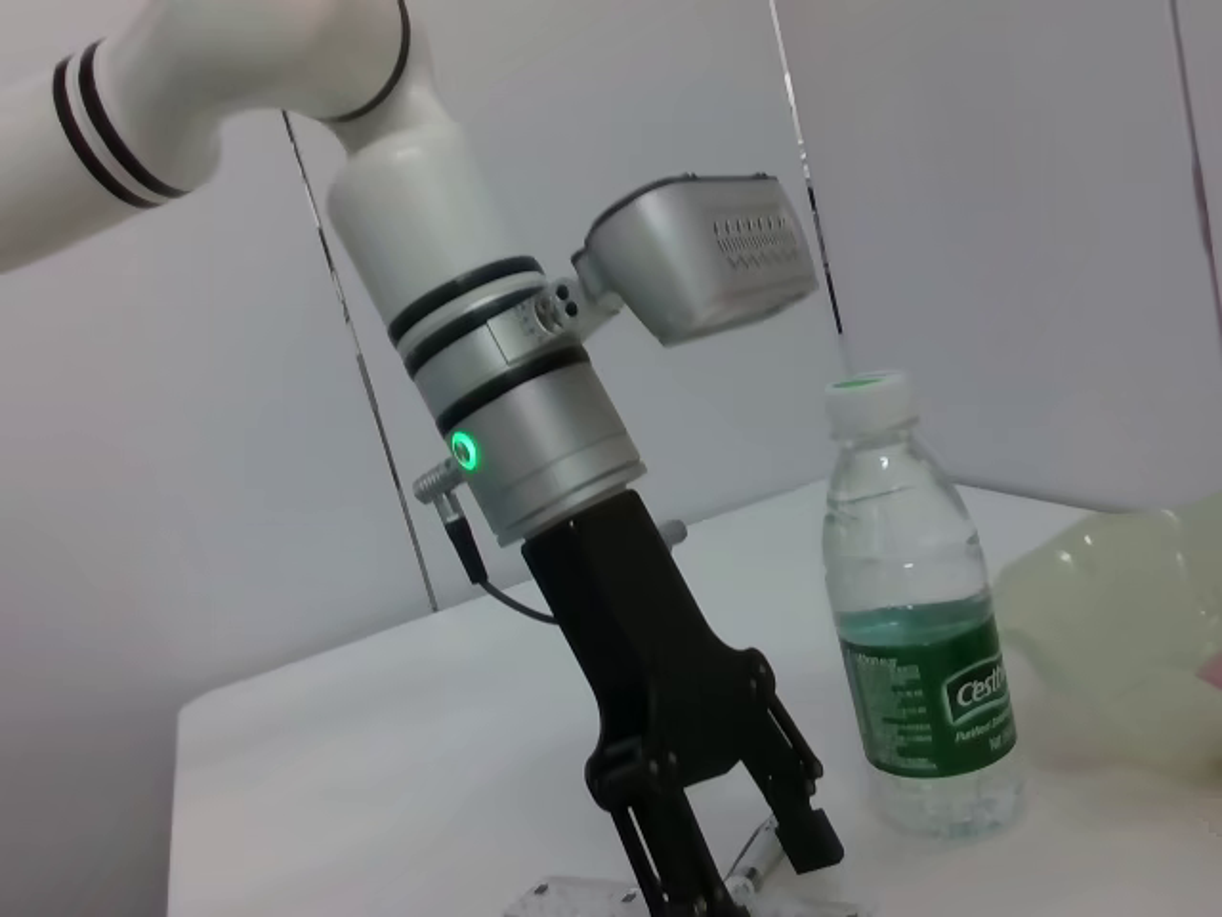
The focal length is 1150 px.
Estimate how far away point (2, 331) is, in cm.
81.6
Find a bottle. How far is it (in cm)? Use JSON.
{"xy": [902, 543], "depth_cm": 42.8}
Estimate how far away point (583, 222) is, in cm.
92.5
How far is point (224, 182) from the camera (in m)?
0.84
